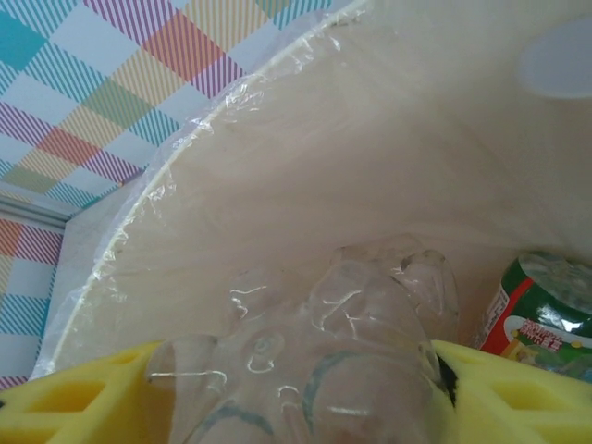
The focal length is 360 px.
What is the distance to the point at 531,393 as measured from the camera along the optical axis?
0.070 m

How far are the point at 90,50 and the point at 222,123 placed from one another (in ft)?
1.803

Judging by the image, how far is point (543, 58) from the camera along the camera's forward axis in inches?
3.38

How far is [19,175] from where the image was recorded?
0.782 metres

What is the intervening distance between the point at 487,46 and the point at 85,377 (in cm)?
11.5

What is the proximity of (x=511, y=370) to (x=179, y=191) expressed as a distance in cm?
10.0

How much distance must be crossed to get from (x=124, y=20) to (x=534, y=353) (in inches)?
22.76

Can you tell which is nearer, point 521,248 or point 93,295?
point 93,295

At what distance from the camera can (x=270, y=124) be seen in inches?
4.29

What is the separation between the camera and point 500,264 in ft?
0.656

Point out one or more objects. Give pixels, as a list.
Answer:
- crumpled clear bottle (361, 306)

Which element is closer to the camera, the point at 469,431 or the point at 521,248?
the point at 469,431

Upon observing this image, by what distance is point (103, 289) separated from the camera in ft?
0.400

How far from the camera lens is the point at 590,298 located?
174mm

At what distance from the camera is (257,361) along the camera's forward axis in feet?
0.279

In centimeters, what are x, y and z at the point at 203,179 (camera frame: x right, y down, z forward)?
(-2.9, -1.4, 11.7)

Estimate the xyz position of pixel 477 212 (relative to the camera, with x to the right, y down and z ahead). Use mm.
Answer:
(83, -5, 162)

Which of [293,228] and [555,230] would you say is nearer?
[293,228]
